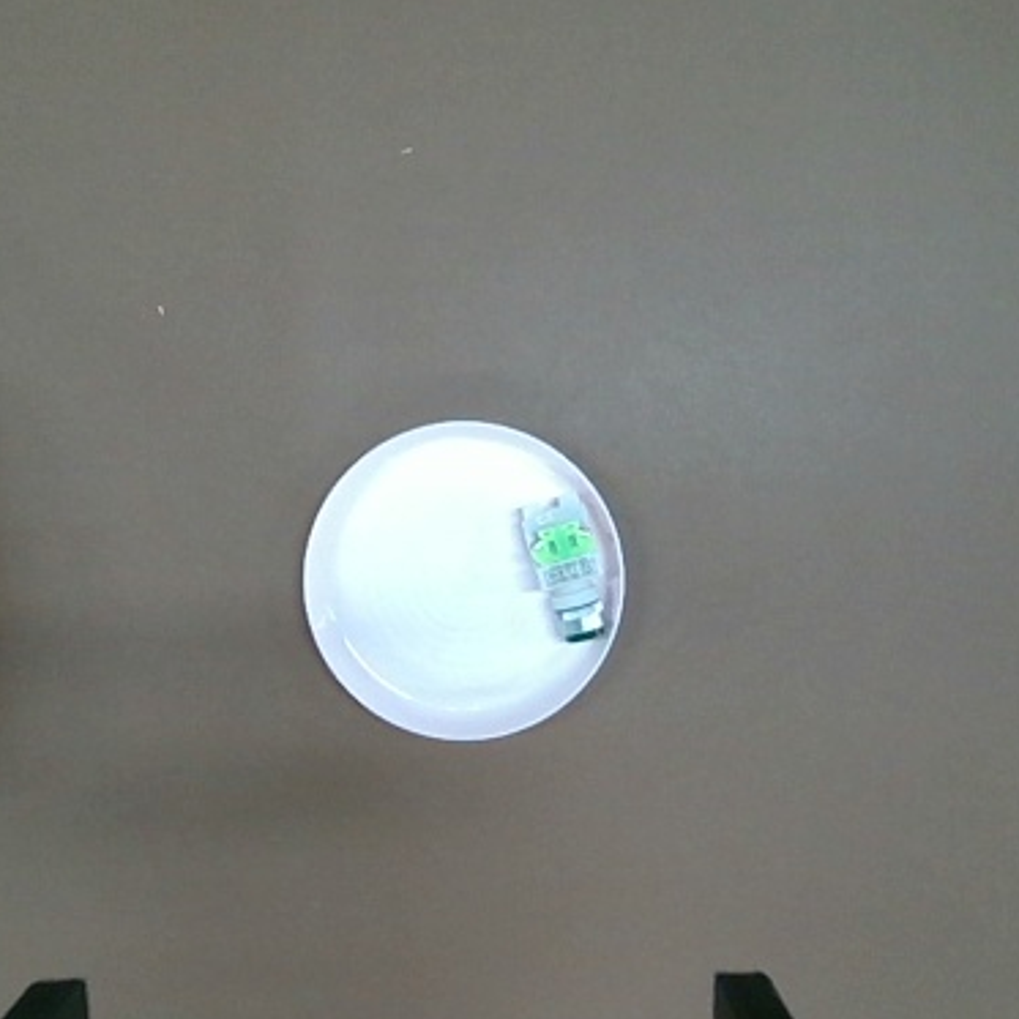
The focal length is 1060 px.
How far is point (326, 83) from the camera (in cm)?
58.9
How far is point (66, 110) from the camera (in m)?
0.591
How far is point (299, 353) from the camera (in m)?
0.607
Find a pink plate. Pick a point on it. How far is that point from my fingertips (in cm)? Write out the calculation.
Where the fingertips would meet: pixel (404, 996), depth: about 16.4 cm
Pink plate: pixel (427, 596), depth: about 61.9 cm
Ahead = object depth - fingertip depth = 61.9 - 16.4 = 45.5 cm
Right of the fingertips: about -1.6 cm
Down from the fingertips: about -6.8 cm
Straight-line distance = sqrt(ahead^2 + right^2 + down^2) = sqrt(45.5^2 + (-1.6)^2 + (-6.8)^2) = 46.0 cm
